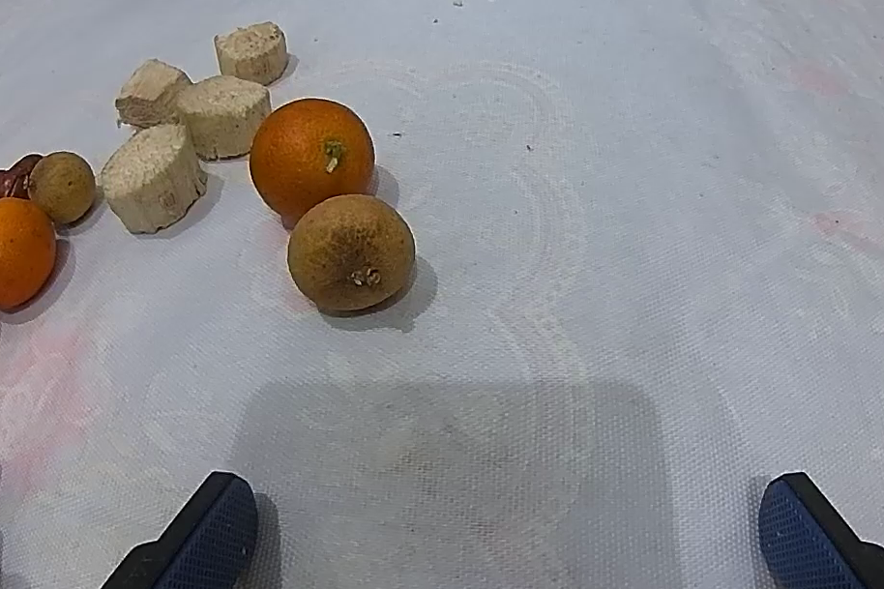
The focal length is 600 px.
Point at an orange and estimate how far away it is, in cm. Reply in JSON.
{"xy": [8, 243], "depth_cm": 12.7}
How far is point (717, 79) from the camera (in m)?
0.195
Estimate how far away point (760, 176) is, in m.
0.165
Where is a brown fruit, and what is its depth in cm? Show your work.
Position in the image: (351, 248)
Opposite edges: (287, 252), (414, 252)
Apparent size = 414 - 287 = 127 px
Physical size ≈ 2.8 cm
Depth = focal length × physical size / apparent size = 600 × 2.8 / 127 = 13.2 cm
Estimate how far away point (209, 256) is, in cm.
15.1
